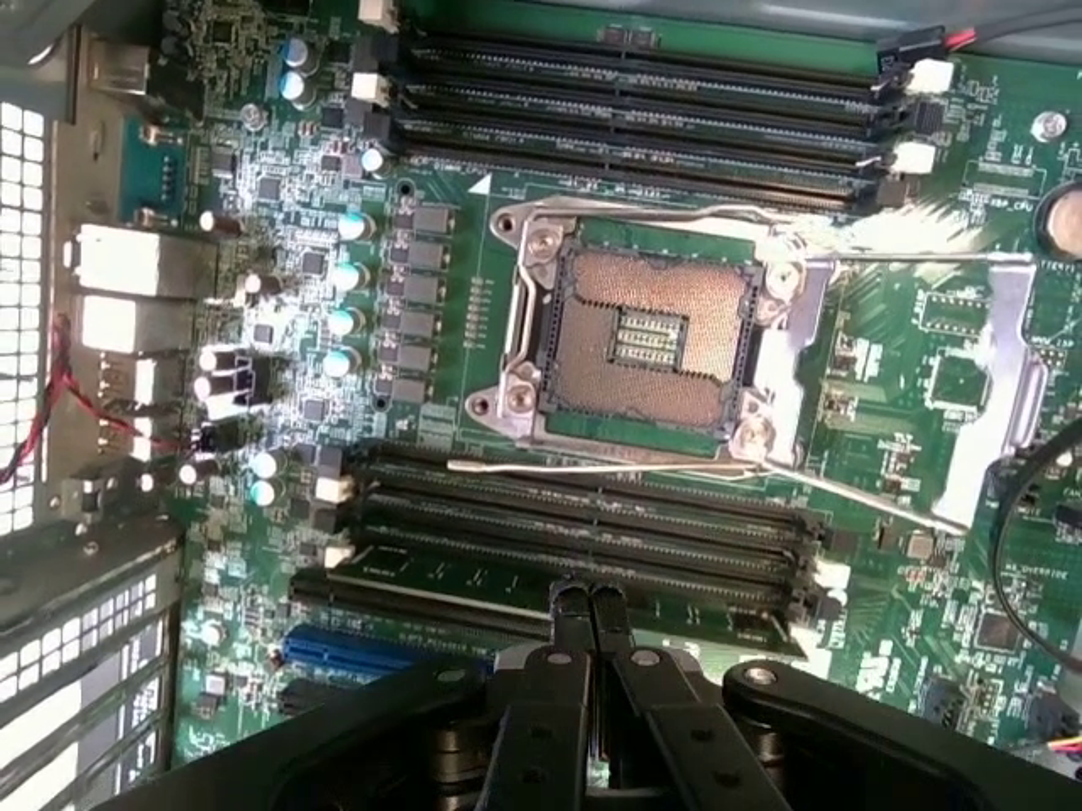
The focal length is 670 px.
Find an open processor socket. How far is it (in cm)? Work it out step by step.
Location: (651, 340)
Opposite edges: (511, 311), (803, 349)
Apparent size = sqrt((803 - 511)^2 + (349 - 311)^2) = 294 px
Physical size ≈ 8.4 cm
Distance from the camera = focal length * physical size / apparent size = 670 * 8.4 / 294 = 19.1 cm
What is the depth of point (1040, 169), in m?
0.182
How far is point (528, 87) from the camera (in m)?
0.191
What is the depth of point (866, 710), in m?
0.087
